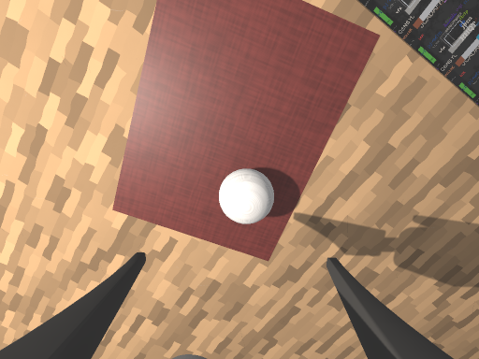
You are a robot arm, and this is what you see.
Say whether the arm needs to shift left or right to align with pixel (4, 170).
left
the ball at (246, 195) less than 39 mm from the end effector fingertips
Yes or no?
no
What's the approach distance from the fingertips to pixel (20, 306)? Roughly is fine.
137 mm
How far above or below the gripper's pointing line is pixel (4, 170) in the wrist camera image? Roughly is fine.
14 mm up
Pixel (45, 116) — how far ahead of the fingertips along the approach axis? Roughly is fine.
135 mm
What distance along the pointing axis separates the jaws from pixel (4, 170)? Roughly is fine.
135 mm
